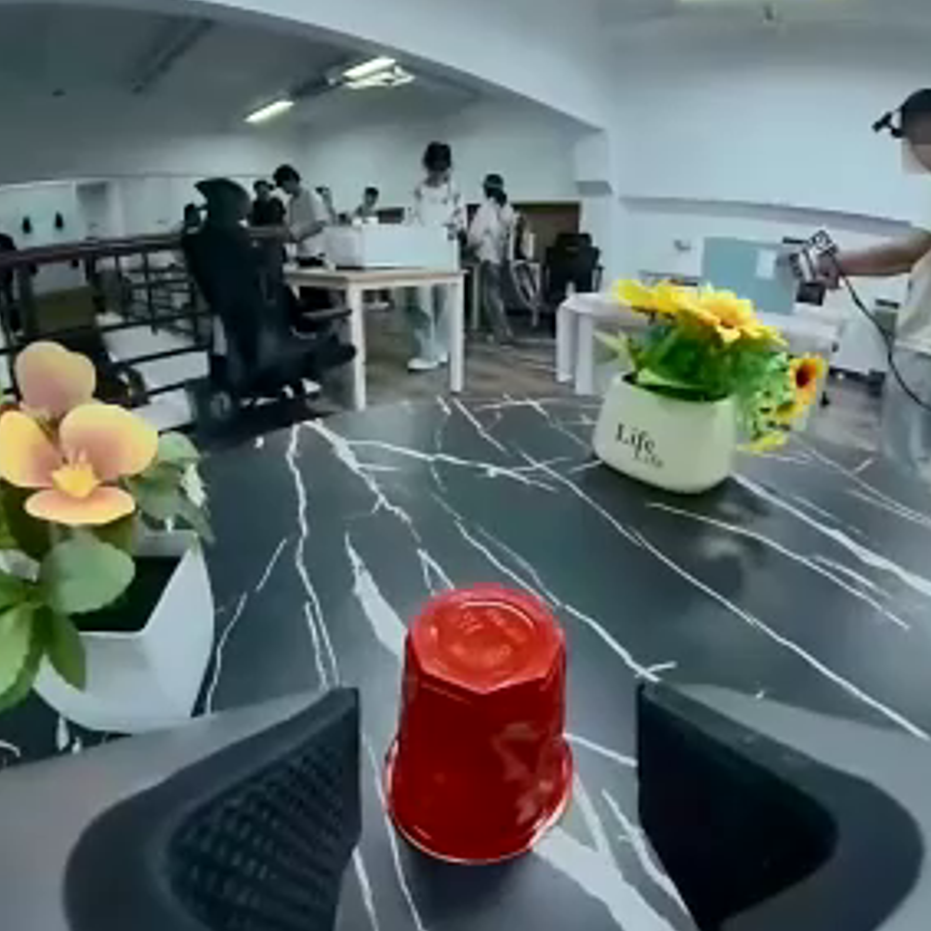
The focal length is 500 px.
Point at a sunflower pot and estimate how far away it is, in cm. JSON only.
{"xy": [666, 442], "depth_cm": 40.2}
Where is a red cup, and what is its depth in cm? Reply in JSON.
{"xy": [481, 764], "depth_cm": 13.8}
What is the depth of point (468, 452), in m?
0.468
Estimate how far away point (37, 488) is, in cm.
12.0
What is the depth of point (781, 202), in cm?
378.9
